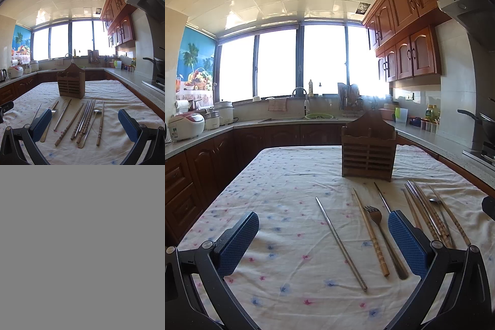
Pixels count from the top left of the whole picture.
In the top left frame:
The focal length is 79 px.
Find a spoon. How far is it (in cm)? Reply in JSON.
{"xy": [97, 111], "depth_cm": 29.4}
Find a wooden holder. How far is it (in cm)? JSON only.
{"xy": [71, 83], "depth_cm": 40.6}
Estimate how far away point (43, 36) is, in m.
1.889
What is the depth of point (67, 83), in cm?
41.4
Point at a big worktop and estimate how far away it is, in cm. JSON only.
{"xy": [108, 90], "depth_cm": 50.2}
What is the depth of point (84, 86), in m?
0.441
